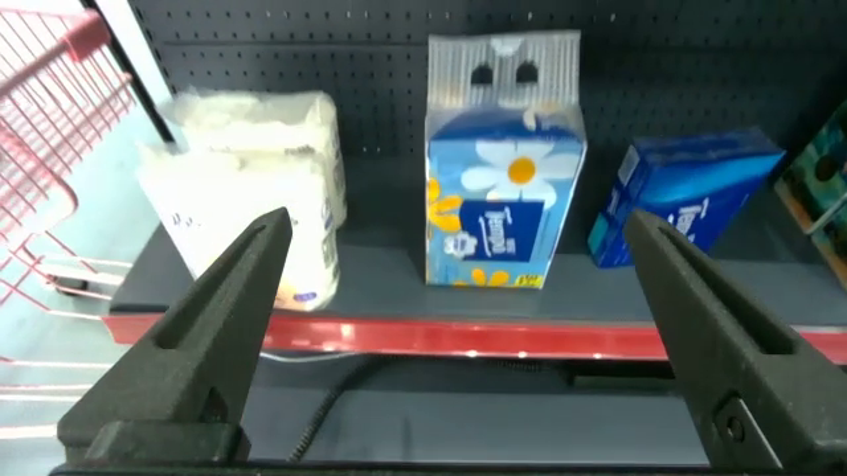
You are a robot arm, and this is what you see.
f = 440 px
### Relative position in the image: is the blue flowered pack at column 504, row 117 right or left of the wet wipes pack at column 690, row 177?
left

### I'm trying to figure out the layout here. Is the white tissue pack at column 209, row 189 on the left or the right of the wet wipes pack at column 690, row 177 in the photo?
left

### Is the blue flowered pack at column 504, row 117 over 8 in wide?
no

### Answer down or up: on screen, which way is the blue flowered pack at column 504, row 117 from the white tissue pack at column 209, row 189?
up

